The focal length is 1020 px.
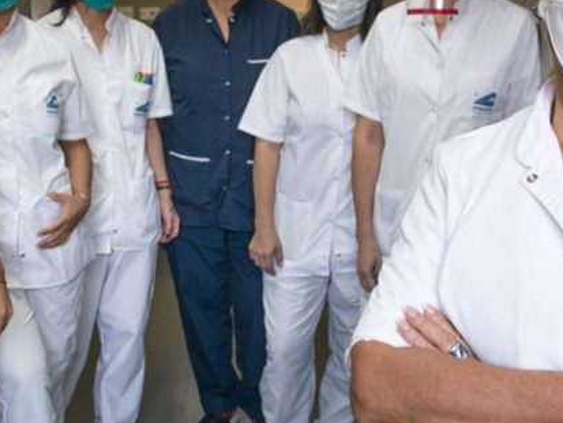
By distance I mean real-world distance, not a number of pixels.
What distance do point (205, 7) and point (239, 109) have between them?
0.31m

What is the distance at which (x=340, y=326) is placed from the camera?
105 inches

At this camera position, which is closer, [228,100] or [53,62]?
[53,62]

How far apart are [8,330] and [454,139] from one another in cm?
126

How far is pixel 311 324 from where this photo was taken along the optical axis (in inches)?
105

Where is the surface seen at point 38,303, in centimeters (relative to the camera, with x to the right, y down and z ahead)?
(-58, 22, 239)

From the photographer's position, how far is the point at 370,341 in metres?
1.11

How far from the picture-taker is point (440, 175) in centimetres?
115

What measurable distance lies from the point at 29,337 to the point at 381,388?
124 cm

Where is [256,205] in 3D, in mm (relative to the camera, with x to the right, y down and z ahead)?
(-65, -15, 2668)

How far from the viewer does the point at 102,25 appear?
270cm

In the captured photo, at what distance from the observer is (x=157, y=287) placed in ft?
15.3

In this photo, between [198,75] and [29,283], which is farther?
[198,75]

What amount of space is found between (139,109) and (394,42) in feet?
2.62

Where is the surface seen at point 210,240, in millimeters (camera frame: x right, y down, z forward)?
(-202, 84, 2884)

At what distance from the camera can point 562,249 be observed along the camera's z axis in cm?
104

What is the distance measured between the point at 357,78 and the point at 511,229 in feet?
4.29

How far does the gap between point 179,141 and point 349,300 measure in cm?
70

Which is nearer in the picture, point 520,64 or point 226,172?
point 520,64

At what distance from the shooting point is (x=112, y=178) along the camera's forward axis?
8.74 feet

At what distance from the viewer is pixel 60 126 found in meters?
2.41
